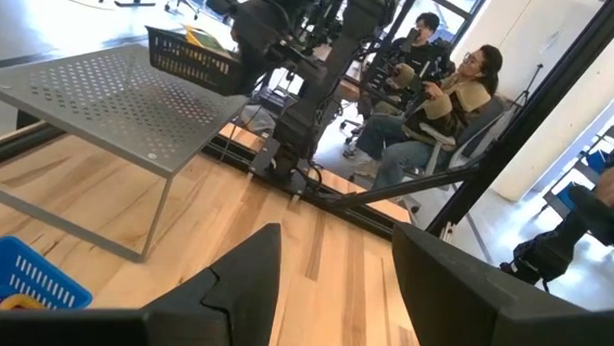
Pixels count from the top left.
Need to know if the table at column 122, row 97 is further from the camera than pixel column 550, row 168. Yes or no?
No.
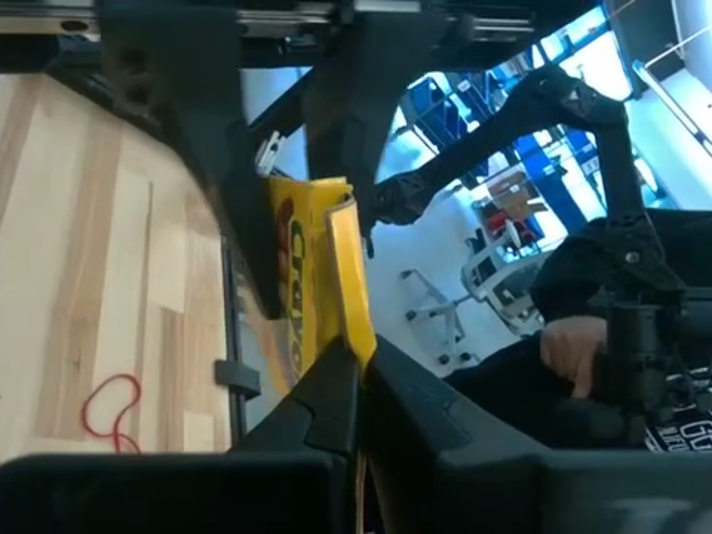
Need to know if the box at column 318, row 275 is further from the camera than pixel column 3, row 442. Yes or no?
No.
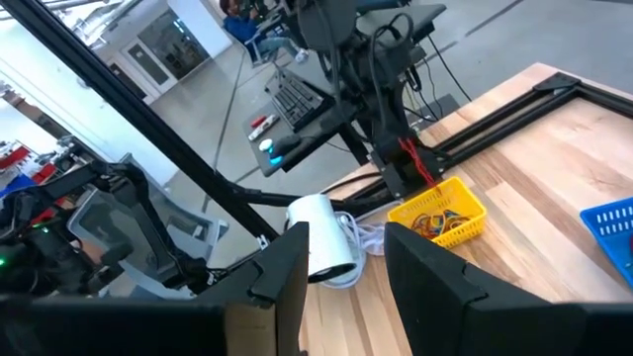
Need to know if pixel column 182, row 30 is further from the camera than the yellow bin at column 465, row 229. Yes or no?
Yes.
